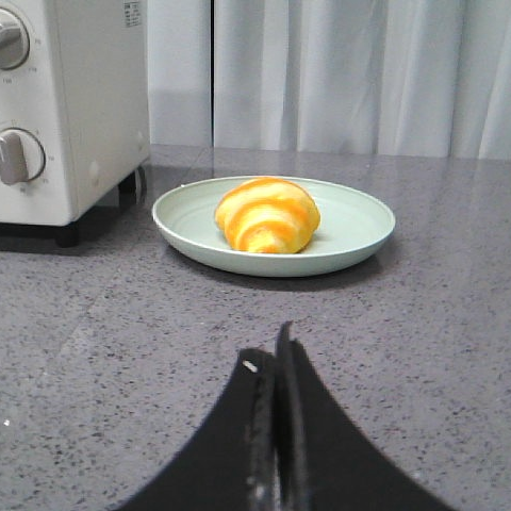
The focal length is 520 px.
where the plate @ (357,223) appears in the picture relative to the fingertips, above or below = above
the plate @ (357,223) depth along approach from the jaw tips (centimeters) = 34.3
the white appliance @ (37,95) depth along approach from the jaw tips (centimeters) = 25.9
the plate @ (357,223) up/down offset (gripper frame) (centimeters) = 7.5 down
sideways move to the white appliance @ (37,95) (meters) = 0.153 to the left
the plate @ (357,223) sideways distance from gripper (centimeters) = 7.8 to the right
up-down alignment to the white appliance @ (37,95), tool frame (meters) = 0.040 up
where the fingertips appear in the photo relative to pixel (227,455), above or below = above
